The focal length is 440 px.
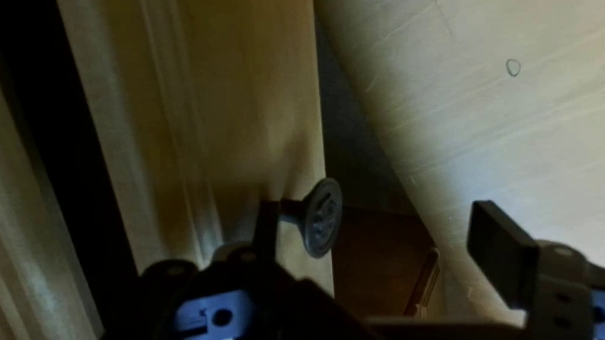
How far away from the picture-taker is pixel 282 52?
0.543 ft

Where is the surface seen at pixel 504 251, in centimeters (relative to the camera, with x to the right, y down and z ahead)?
(6.2, 2.5, 13.7)

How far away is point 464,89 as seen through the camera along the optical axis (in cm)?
37.0

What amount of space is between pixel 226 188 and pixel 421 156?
0.298 m

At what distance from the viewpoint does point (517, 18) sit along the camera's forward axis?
0.334 metres

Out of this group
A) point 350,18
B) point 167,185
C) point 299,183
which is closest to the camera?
point 167,185

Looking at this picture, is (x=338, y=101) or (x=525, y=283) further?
(x=338, y=101)

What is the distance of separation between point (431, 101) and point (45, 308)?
1.105ft

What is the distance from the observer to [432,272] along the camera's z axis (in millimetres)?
766

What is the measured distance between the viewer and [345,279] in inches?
29.52

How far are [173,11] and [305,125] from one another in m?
0.085

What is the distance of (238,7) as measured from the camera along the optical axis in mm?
138

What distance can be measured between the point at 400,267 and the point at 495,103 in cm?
46.6

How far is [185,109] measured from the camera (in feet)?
0.409

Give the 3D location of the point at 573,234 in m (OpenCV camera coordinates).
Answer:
(0.229, 0.055, 0.376)

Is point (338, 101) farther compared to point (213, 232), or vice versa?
point (338, 101)

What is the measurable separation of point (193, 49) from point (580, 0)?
31.2cm

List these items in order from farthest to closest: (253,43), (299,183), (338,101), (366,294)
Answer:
(338,101), (366,294), (299,183), (253,43)

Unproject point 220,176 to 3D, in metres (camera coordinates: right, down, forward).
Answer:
(-0.027, 0.002, 0.141)

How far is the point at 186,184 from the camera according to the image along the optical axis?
131 mm

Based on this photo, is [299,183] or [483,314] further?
[483,314]

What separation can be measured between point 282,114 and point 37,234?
92mm

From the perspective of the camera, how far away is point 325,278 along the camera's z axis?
229 mm
